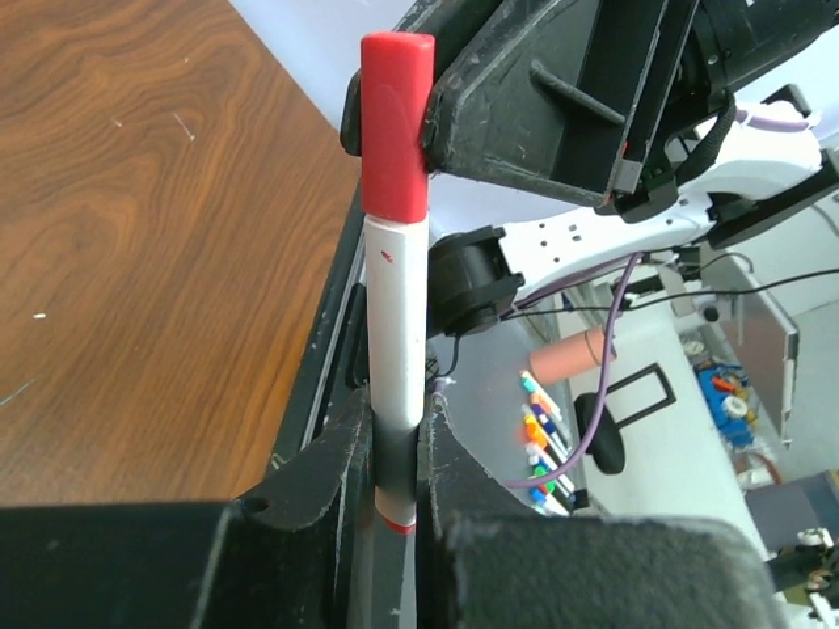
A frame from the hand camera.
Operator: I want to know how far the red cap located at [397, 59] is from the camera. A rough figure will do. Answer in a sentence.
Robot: The picture puts the red cap located at [397, 59] at a depth of 8 centimeters.
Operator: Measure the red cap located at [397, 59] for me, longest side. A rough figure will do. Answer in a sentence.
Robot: Measured along its longest side, the red cap located at [397, 59] is about 3 centimeters.
